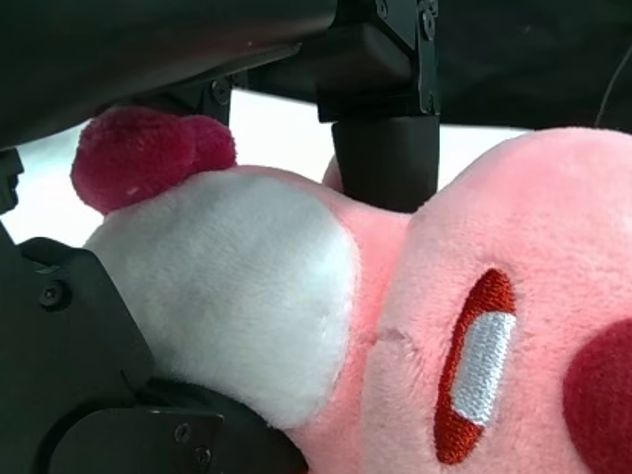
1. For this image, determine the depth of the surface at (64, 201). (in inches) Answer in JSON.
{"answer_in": 12.7}
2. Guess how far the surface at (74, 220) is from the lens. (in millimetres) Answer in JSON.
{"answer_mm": 312}
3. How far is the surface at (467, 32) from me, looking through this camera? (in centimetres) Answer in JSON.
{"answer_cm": 67.7}
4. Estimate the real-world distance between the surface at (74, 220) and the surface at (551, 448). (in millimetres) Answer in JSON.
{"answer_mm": 278}
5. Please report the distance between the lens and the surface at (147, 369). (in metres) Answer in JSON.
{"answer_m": 0.094}
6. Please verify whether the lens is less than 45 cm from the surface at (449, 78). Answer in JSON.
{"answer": false}
